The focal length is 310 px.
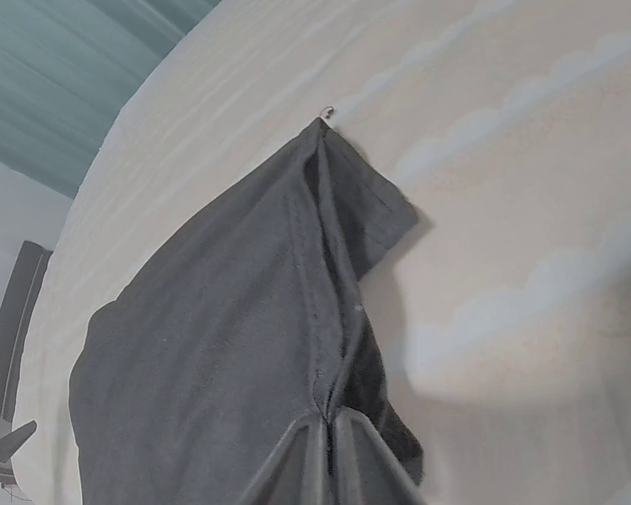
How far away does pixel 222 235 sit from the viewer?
19.8 cm

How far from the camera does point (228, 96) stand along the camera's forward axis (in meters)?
0.33

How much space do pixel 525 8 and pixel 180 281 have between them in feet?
0.91

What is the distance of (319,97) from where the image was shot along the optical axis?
208mm

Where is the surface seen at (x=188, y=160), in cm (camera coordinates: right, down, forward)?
(-13.7, -9.9, 31.8)

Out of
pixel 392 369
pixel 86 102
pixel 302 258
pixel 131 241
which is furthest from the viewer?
pixel 86 102

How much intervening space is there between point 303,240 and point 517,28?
0.536ft

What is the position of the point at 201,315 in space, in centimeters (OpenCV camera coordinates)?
(-6.8, 3.7, 17.9)

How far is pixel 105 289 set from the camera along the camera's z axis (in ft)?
1.14

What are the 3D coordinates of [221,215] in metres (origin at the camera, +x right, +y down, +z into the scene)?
(-0.064, -0.025, 0.206)

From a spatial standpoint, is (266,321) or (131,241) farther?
(131,241)

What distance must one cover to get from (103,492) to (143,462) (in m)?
0.08

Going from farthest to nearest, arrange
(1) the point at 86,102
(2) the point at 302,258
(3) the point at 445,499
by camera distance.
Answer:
(1) the point at 86,102
(2) the point at 302,258
(3) the point at 445,499

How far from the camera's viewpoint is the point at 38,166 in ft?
5.76

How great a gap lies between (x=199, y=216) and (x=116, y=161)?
0.60 metres

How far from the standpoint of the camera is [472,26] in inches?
5.79

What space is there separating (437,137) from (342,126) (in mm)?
64

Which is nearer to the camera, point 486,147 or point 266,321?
point 486,147

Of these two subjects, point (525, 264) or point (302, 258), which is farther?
point (302, 258)

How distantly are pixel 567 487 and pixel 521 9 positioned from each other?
0.22 m

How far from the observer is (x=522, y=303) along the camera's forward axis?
9.0 centimetres

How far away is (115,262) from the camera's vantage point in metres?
0.35

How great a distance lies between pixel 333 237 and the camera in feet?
0.44
